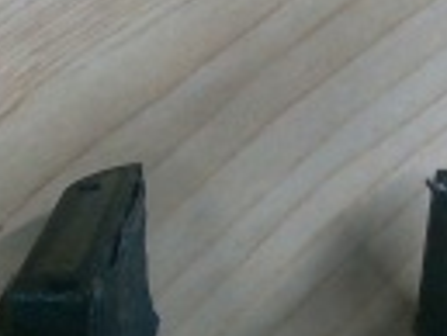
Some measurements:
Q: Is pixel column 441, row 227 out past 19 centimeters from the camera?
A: No.
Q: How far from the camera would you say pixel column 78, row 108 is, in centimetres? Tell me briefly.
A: The depth of pixel column 78, row 108 is 12.2 centimeters.
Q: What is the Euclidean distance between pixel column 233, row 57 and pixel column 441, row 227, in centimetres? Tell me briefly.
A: Between pixel column 233, row 57 and pixel column 441, row 227, the distance is 5.1 centimeters.
